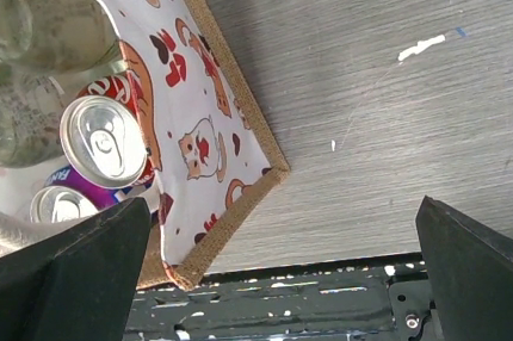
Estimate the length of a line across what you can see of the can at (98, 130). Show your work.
Actual span ≈ 5.1 cm
Opposite edges: (88, 97), (116, 187)
Apparent span = √((116 - 88)² + (187 - 97)²) = 94 px
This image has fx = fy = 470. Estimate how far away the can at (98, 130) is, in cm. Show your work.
Depth = focal length · actual span / apparent span = 470 · 5.1 / 94 = 25.5 cm
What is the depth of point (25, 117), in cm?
25.7
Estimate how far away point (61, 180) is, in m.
0.28
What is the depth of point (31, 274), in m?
0.09
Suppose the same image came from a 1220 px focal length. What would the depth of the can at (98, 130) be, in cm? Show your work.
Depth = focal length · actual span / apparent span = 1220 · 5.1 / 94 = 66.2 cm
